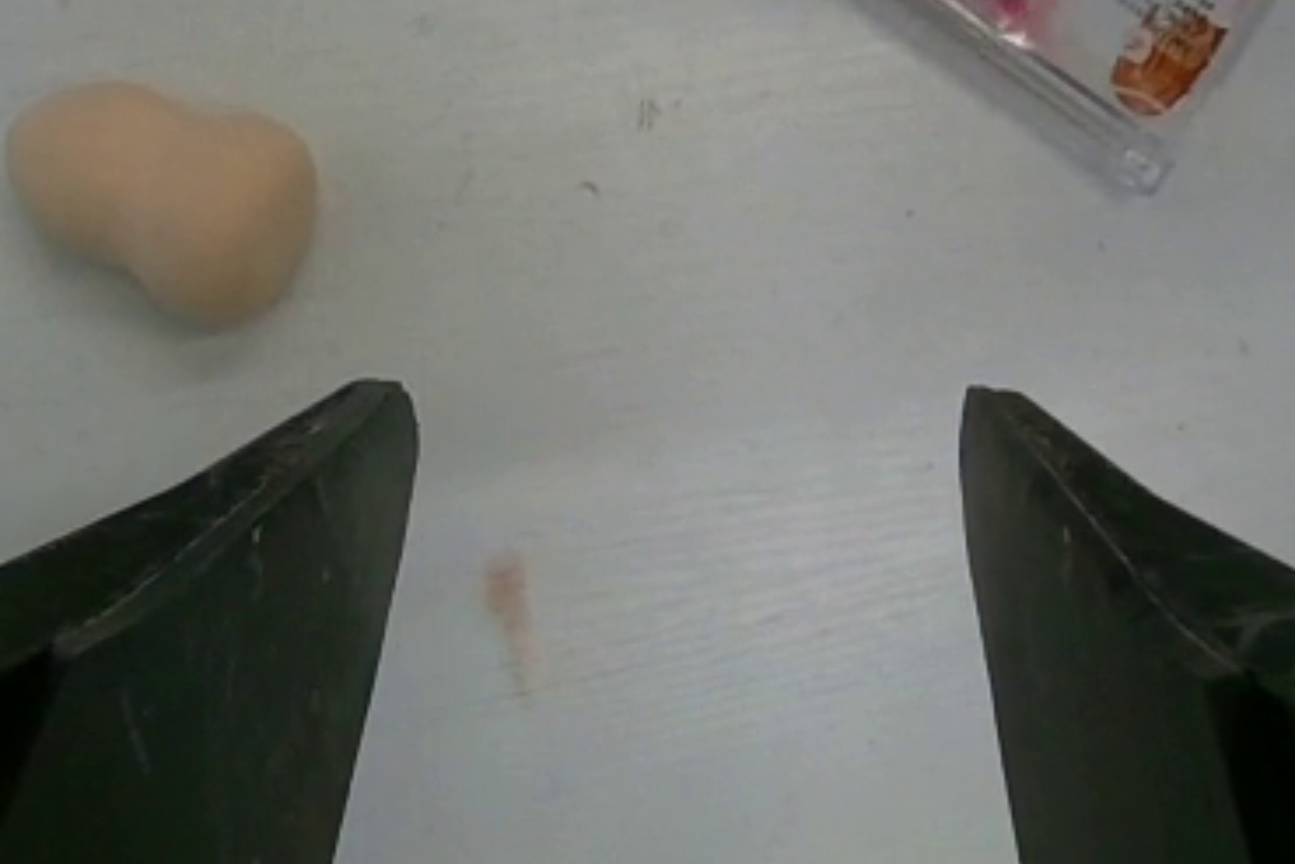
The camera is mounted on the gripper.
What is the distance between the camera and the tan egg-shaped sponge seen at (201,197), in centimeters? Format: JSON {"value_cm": 24.0}
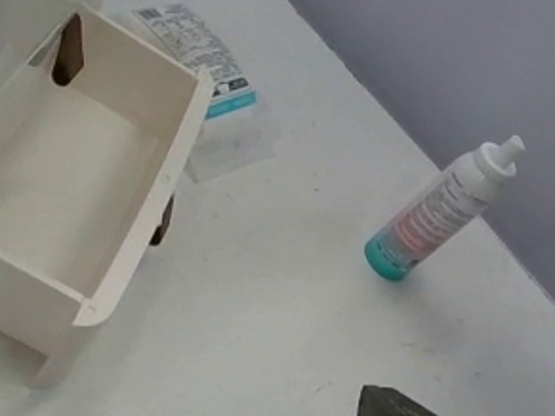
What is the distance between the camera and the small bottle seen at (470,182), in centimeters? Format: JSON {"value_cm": 56.7}
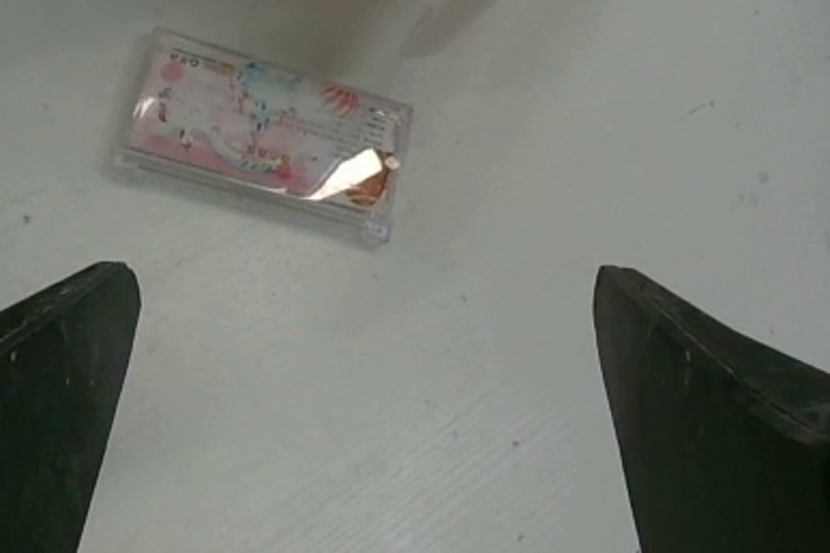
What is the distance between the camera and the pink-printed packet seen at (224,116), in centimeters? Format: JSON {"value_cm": 34.3}
